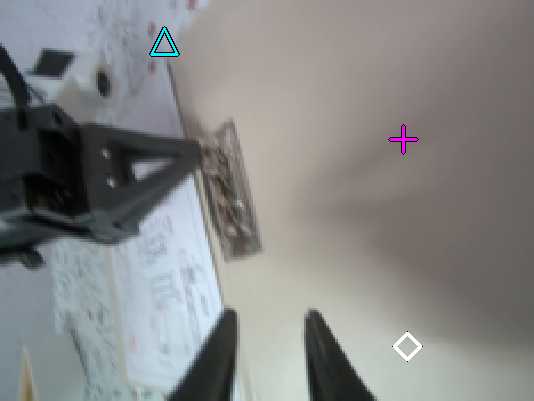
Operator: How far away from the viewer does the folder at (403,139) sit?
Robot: Roughly 11.1 centimetres.
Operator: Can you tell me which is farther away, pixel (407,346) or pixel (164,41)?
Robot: Pixel (164,41) is deeper.
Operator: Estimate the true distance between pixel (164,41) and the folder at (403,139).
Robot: I get 25.4 centimetres.
